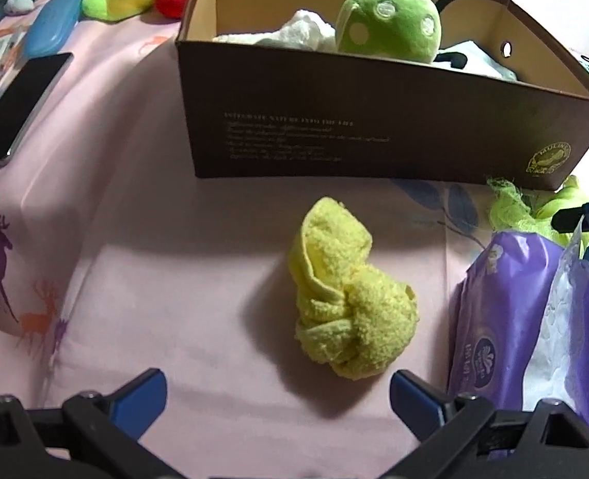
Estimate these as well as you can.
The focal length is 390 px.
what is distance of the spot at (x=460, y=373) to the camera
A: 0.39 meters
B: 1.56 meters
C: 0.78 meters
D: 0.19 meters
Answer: D: 0.19 meters
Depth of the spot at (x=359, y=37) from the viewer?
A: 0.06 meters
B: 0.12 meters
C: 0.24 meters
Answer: C: 0.24 meters
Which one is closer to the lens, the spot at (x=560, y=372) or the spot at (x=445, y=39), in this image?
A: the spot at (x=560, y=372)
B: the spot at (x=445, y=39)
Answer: A: the spot at (x=560, y=372)
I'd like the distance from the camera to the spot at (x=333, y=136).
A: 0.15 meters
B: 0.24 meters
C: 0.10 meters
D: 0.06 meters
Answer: B: 0.24 meters
